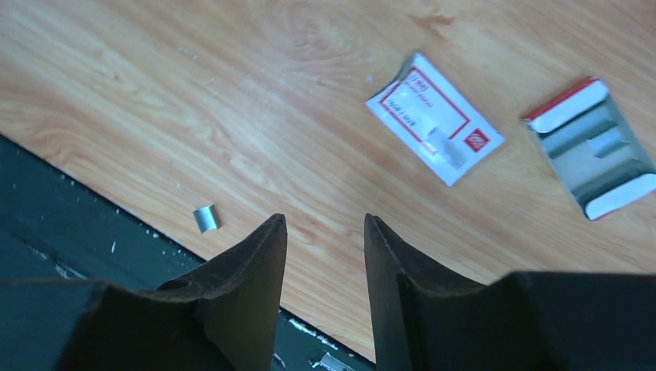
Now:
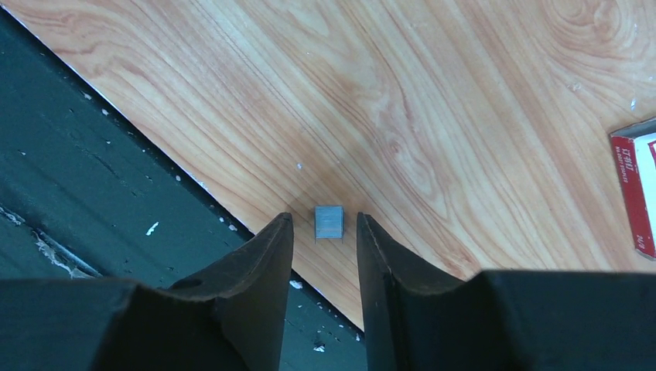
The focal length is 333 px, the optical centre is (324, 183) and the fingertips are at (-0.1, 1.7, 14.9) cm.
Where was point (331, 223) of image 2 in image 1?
[208, 219]
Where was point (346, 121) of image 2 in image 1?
[193, 150]
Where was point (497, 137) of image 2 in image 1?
[288, 130]
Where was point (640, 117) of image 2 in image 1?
[382, 85]
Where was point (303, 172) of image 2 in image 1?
[182, 189]
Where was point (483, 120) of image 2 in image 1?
[272, 122]
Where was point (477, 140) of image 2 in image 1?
[276, 136]
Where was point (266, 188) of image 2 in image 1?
[165, 204]
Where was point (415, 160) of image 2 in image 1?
[243, 161]
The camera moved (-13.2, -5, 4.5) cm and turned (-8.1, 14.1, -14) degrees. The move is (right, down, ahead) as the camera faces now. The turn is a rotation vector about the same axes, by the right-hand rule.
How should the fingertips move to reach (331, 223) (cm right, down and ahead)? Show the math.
Same point in image 1: (208, 219)
Lens distortion: small
Without the rotation = (208, 219) rotated by (8.1, -14.1, 14) degrees = (106, 130)
Disparity in x = 106 - 331 = -225 px
Pixels from centre = 106 - 324 = -218 px
Depth = (focal length * move right - pixels from centre * move ahead) / disparity = (333 * (-13.2) - (-218) * 4.5) / (-225) = (-4395.6 - (-981)) / (-225) = -3414.6 / (-225) = 15.2 cm
Right of the camera = (x - centre x) * depth / focal length = (331 - 324) * 15.2 / 333 = 0.3 cm
Down from the camera = (y - centre y) * depth / focal length = (223 - 183) * 15.2 / 333 = 1.8 cm
From the fingertips = (right, down, depth) - fingertips = (0.3, 1.8, 15.2) - (-0.1, 1.7, 14.9) = (0.4, 0.1, 0.3) cm
Between the fingers? yes
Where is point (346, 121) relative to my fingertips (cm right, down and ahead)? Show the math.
Same point in image 1: (193, 150)
Lens distortion: small
Without the rotation = (193, 150) rotated by (8.1, -14.1, 14) degrees = (101, 46)
Disparity in x = 101 - 346 = -245 px
Pixels from centre = 101 - 324 = -223 px
Depth = (focal length * move right - pixels from centre * move ahead) / disparity = (333 * (-13.2) - (-223) * 4.5) / (-245) = (-4395.6 - (-1003.5)) / (-245) = -3392.1 / (-245) = 13.8 cm
Right of the camera = (x - centre x) * depth / focal length = (346 - 324) * 13.8 / 333 = 0.9 cm
Down from the camera = (y - centre y) * depth / focal length = (121 - 183) * 13.8 / 333 = -2.6 cm
From the fingertips = (right, down, depth) - fingertips = (0.9, -2.6, 13.8) - (-0.1, 1.7, 14.9) = (1.0, -4.3, -1.1) cm
Between the fingers? no
